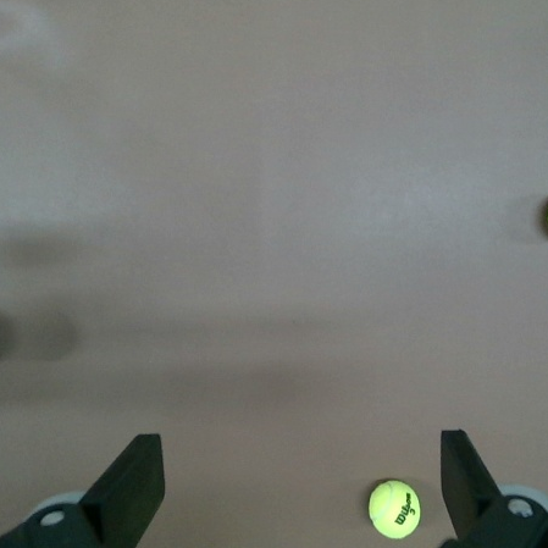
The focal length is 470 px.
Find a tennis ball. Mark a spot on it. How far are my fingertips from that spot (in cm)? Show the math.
Where the fingertips would meet: at (302, 438), depth ≈ 16.4 cm
Tennis ball: at (394, 505), depth ≈ 60.7 cm
Forward = object depth − fingertip depth = 60.7 − 16.4 = 44.3 cm
Right of the fingertips ≈ 9.0 cm
Down from the fingertips ≈ 25.0 cm
Total distance = √(forward² + right² + down²) = √(44.3² + 9.0² + 25.0²) = 51.7 cm
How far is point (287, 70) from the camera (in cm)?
63.1
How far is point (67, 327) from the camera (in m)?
0.660
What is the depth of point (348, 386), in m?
0.654
